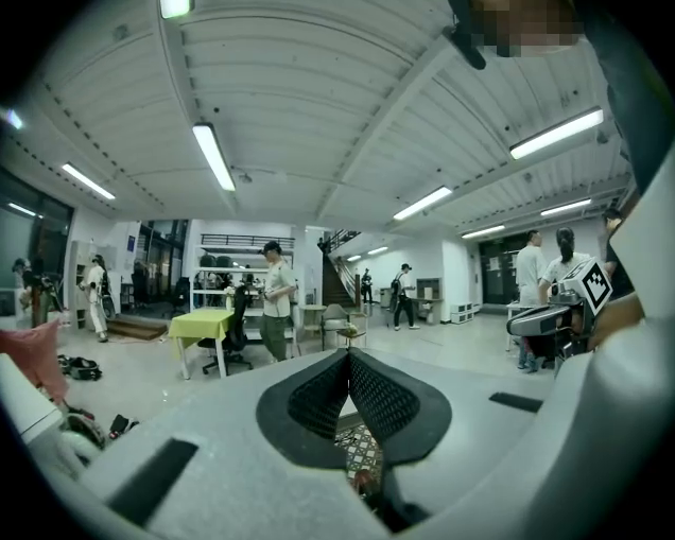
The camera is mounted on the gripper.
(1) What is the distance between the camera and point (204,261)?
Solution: 8.5 feet
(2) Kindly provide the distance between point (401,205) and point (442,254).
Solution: 6.2 feet
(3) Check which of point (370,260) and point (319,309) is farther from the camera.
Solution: point (370,260)
